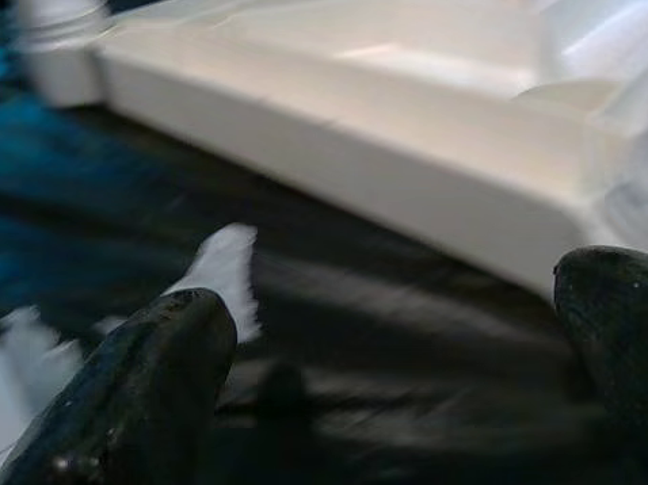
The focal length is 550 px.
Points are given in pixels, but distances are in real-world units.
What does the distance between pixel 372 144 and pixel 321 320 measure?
0.178ft

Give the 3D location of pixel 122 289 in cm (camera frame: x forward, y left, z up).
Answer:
(15.9, 5.7, -1.3)

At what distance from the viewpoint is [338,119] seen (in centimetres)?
16.9

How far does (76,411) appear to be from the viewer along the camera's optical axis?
6.6cm

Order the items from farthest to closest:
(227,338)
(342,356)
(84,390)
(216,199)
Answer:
(216,199)
(342,356)
(227,338)
(84,390)

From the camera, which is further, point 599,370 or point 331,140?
point 331,140

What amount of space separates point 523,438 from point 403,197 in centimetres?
7.5

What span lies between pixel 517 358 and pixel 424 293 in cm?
3.0

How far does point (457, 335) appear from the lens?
13.5cm

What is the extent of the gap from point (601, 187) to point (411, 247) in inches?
2.27

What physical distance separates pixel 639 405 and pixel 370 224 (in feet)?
0.353

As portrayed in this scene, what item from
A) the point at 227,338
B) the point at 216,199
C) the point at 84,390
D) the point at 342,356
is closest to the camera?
the point at 84,390

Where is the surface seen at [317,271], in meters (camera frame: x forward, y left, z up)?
(0.157, 0.002, -0.008)

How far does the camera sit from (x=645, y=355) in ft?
0.240

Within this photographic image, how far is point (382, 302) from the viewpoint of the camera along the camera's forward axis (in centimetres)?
14.6

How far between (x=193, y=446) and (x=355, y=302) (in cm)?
7.5

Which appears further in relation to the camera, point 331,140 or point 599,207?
point 331,140

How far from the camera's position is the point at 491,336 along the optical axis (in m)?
0.134

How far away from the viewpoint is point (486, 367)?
5.00 inches

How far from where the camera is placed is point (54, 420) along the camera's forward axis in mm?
66

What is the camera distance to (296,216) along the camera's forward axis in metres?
0.182

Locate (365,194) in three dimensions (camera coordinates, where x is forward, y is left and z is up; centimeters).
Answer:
(17.3, -1.3, 1.5)

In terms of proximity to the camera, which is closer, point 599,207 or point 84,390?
point 84,390
